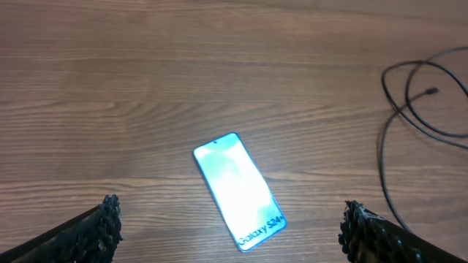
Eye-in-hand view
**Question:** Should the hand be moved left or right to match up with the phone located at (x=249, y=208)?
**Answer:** right

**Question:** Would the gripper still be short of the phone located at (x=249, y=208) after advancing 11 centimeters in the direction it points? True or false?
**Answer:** True.

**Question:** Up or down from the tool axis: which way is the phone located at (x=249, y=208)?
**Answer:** Down.

